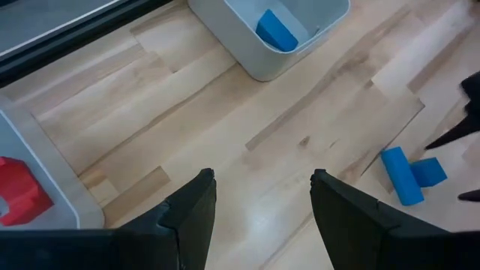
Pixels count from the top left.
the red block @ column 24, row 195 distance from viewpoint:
24.0 cm
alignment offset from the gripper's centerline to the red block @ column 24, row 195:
left 22.8 cm, down 8.1 cm
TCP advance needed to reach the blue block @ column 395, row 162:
19.5 cm
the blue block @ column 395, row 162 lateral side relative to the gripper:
right
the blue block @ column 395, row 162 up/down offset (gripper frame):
down 8.6 cm
